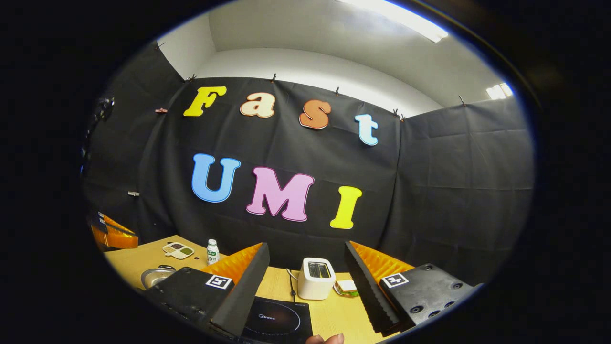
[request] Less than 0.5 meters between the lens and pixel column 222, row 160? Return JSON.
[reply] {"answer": false}
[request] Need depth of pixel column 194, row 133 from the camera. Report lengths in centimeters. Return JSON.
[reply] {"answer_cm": 84.0}
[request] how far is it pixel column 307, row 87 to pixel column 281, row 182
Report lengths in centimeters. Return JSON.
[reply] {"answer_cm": 91.9}
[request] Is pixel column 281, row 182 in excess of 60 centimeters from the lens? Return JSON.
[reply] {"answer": true}
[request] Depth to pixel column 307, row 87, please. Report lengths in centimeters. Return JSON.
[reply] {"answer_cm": 111.0}
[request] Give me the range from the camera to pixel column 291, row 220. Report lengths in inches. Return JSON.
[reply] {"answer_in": 36.4}
